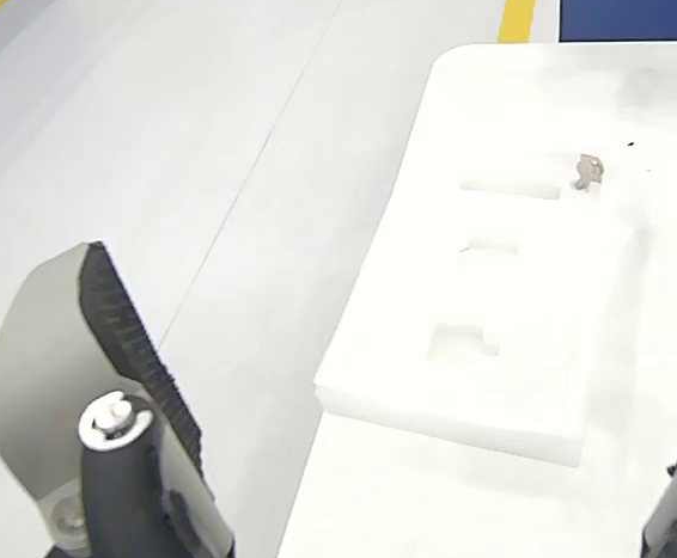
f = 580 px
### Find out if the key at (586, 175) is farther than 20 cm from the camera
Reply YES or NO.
YES.

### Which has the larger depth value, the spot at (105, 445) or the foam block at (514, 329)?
The foam block at (514, 329).

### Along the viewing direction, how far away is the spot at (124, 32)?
Around 237.2 cm.

